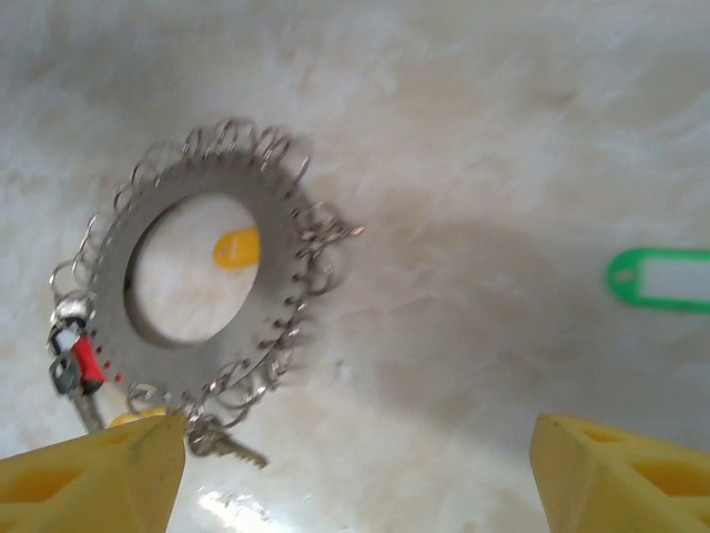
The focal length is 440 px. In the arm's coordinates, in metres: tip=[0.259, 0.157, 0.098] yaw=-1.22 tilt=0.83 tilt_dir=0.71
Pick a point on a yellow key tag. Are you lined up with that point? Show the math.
Yellow key tag: at (235, 250)
Going straight down, the gripper lands at: (437, 425)
Offset right in the picture ≈ -0.096 m
Offset up in the picture ≈ 0.084 m
Picture right, in the arm's axes = (cos(yaw), sin(yaw)) = (cos(-1.22), sin(-1.22)) = (0.344, -0.939)
Picture up, in the arm's axes = (-sin(yaw), cos(yaw)) = (0.939, 0.344)
Move = offset right × picture right + offset up × picture up = -0.096 × (0.344, -0.939) + 0.084 × (0.939, 0.344) = (0.046, 0.119) m
Goal = tip + move = (0.259, 0.157) + (0.046, 0.119) = (0.305, 0.276) m
Length of the move = √(0.046² + 0.119²) = 0.128 m
Lined up (within 0.02 m)? 0.128 ≥ 0.02, so no
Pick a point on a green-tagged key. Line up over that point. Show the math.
Green-tagged key: at (645, 277)
Going straight down, the gripper lands at: (437, 425)
Offset right in the picture ≈ 0.081 m
Offset up in the picture ≈ 0.052 m
Picture right, in the arm's axes = (cos(yaw), sin(yaw)) = (cos(-1.22), sin(-1.22)) = (0.344, -0.939)
Picture up, in the arm's axes = (-sin(yaw), cos(yaw)) = (0.939, 0.344)
Move = offset right × picture right + offset up × picture up = 0.081 × (0.344, -0.939) + 0.052 × (0.939, 0.344) = (0.077, -0.058) m
Goal = tip + move = (0.259, 0.157) + (0.077, -0.058) = (0.336, 0.099) m
Length of the move = √(0.077² + (-0.058)²) = 0.096 m
Already lined up (within 0.02 m)? 0.096 ≥ 0.02, so no
